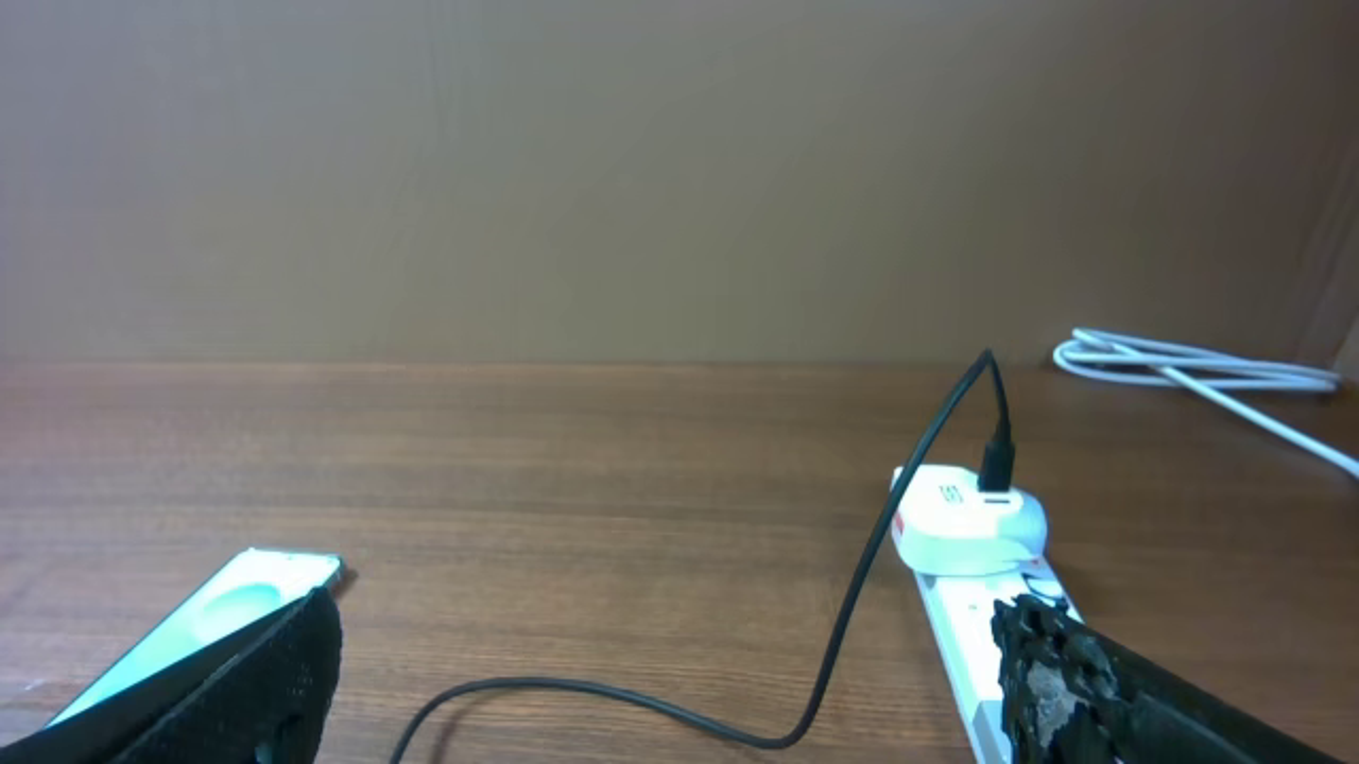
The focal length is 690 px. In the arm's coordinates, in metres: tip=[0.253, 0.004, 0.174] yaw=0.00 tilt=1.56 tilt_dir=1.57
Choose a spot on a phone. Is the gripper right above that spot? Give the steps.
Phone: at (266, 576)
Where the gripper would land: below the image
Offset right in the image ≈ -0.225 m
Offset up in the image ≈ 0.219 m
Image right, in the arm's axes = (cos(yaw), sin(yaw)) = (cos(0.00), sin(0.00)) = (1.000, 0.000)
Image up, in the arm's axes = (-sin(yaw), cos(yaw)) = (0.000, 1.000)
Move = offset right × image right + offset up × image up = -0.225 × (1.000, 0.000) + 0.219 × (0.000, 1.000) = (-0.225, 0.219) m
New position = tip + move = (0.253, 0.004) + (-0.225, 0.219) = (0.028, 0.223) m
Length of the move = √((-0.225)² + 0.219²) = 0.314 m
Lined up (within 0.02 m)? 0.314 ≥ 0.02, so no
